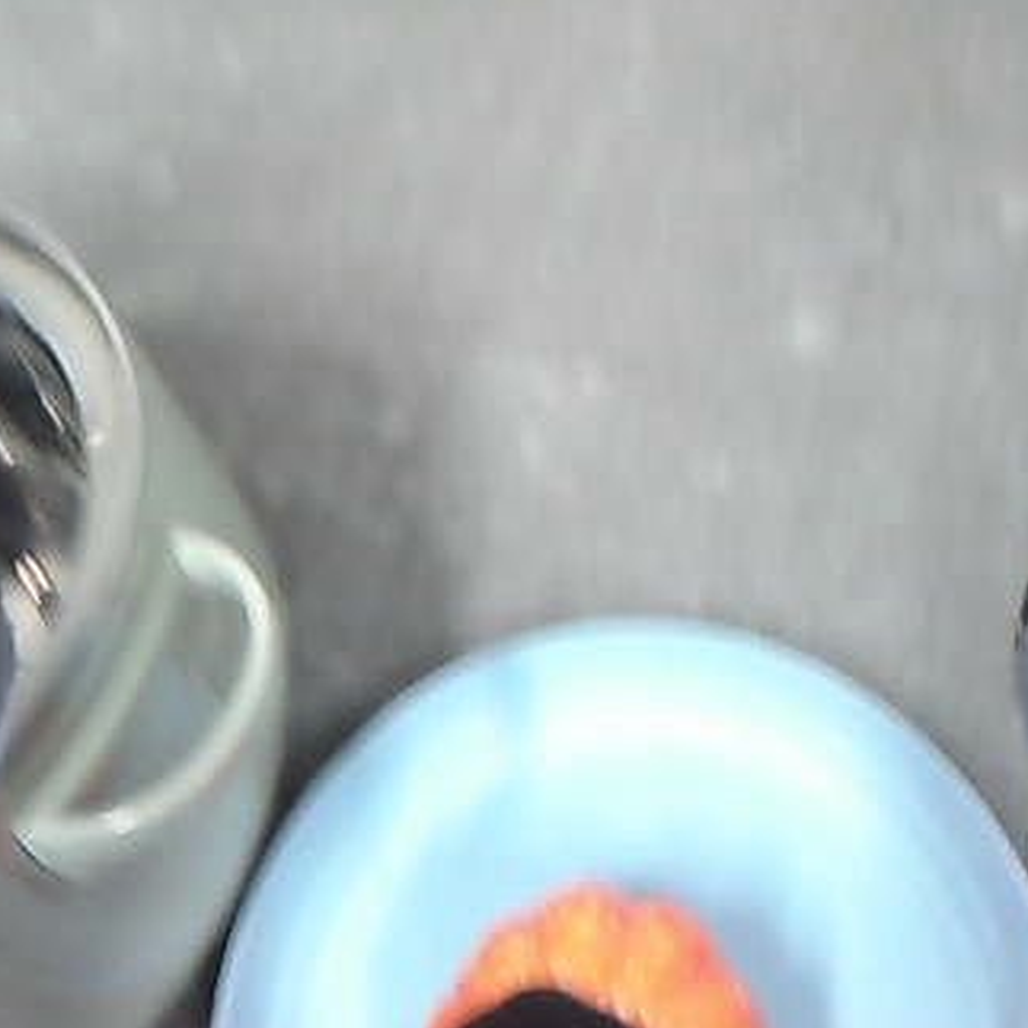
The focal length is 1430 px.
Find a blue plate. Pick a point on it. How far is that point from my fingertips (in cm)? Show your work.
Where the fingertips would meet: at (519, 618), depth ≈ 13.4 cm
Blue plate: at (691, 761), depth ≈ 39.4 cm
Ahead = object depth - fingertip depth = 39.4 - 13.4 = 26.0 cm
Right of the fingertips ≈ 4.7 cm
Down from the fingertips ≈ 8.9 cm
Straight-line distance = sqrt(ahead^2 + right^2 + down^2) = sqrt(26.0^2 + 4.7^2 + 8.9^2) = 27.9 cm
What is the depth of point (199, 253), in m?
0.569
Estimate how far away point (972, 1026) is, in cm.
34.3
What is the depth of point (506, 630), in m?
0.437
